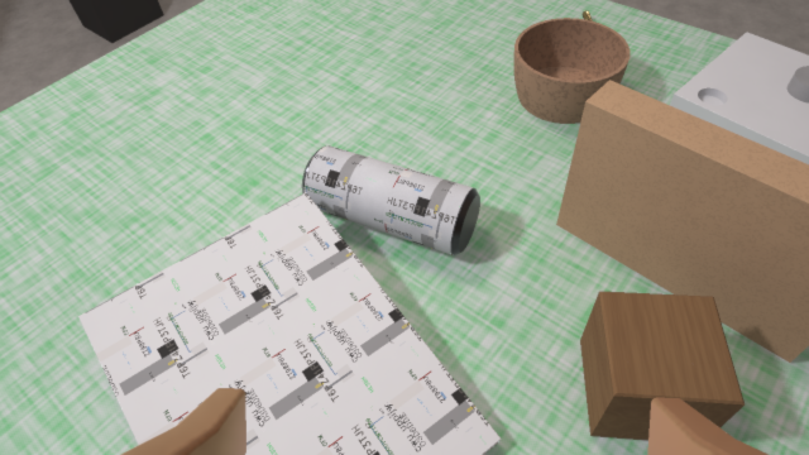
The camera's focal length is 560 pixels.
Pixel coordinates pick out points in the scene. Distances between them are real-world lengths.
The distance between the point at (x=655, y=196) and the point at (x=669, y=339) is 9.6 cm.
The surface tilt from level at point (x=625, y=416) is 90°.
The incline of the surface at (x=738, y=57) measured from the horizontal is 0°.
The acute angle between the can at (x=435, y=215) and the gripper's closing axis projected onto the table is 24°.
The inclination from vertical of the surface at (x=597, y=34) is 3°.
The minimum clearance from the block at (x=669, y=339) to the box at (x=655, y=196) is 3.6 cm.
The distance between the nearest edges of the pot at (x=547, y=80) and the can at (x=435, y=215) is 13.2 cm.
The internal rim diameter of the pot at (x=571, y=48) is 9.5 cm.
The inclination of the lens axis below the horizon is 51°.
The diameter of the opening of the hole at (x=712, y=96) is 2.5 cm.
